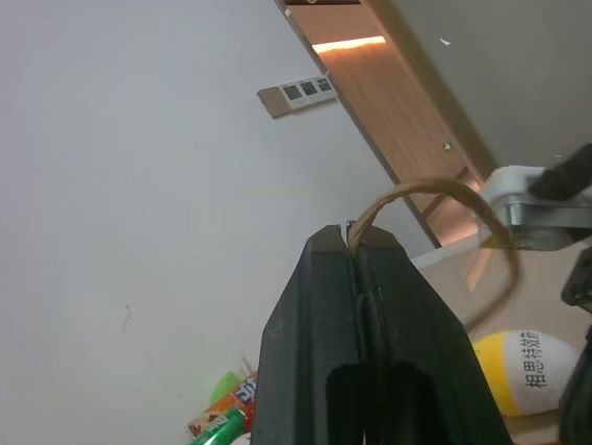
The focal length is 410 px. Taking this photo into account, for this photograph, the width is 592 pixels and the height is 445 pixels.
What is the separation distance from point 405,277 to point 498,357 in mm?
306

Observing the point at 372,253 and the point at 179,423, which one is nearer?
the point at 372,253

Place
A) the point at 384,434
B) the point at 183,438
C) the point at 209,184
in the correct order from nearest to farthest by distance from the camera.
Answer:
the point at 384,434 < the point at 183,438 < the point at 209,184

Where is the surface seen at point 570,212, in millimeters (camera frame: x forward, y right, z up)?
(165, 115, 4)

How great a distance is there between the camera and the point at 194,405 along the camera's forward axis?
71.8 centimetres

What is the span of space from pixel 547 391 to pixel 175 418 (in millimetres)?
590

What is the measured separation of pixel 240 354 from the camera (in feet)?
2.656

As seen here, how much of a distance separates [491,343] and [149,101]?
0.835 meters

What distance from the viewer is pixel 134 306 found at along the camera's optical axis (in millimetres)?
732

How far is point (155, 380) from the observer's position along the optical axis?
69.8 cm

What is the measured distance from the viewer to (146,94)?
0.911 metres

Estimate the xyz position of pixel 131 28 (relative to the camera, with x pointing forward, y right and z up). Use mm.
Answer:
(954, -383, 453)

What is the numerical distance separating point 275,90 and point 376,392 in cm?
120.3

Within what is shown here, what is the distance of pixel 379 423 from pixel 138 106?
94.0 centimetres

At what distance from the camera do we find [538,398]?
30.3cm

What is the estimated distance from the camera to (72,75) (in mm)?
838

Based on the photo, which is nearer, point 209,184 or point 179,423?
point 179,423

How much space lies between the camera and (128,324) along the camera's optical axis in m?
0.713

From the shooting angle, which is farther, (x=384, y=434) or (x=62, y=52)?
(x=62, y=52)

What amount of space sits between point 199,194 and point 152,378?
0.381 m

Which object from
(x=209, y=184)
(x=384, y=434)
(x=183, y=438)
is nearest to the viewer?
(x=384, y=434)

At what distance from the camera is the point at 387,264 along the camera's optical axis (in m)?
0.074

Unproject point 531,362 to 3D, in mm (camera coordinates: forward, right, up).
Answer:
(309, 182, -108)
